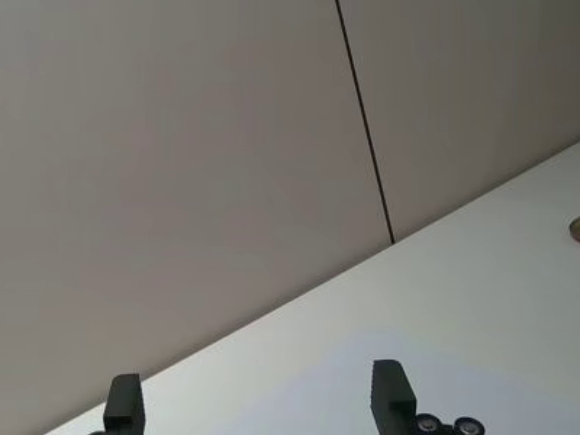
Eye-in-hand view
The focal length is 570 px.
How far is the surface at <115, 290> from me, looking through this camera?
47.7 centimetres, roughly.
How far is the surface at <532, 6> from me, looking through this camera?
70.9 centimetres, roughly.
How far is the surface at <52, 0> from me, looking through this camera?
40.9 centimetres, roughly.
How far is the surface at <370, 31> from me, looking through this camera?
58.3 centimetres, roughly.
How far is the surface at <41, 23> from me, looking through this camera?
40.8 centimetres, roughly.
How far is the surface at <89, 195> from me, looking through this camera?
45.0 centimetres, roughly.
